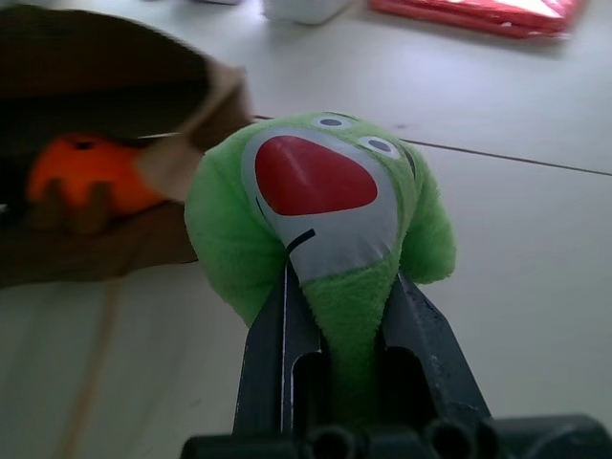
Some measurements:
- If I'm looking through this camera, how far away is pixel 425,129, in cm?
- 29 cm
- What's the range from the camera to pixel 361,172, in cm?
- 7 cm
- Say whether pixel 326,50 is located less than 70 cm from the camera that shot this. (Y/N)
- Y
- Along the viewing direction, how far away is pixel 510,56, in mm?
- 348 mm
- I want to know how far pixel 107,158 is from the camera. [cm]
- 21 cm
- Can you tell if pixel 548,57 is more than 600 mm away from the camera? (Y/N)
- N
